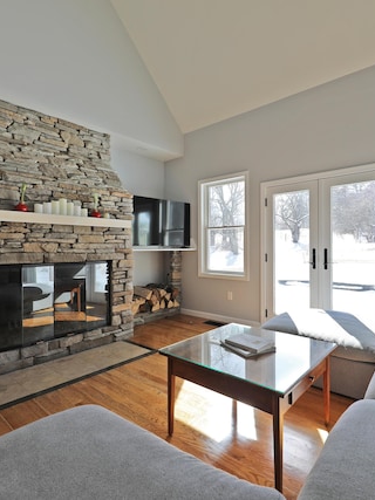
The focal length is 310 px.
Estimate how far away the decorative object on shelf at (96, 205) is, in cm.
340.8
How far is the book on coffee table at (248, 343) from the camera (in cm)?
185.3
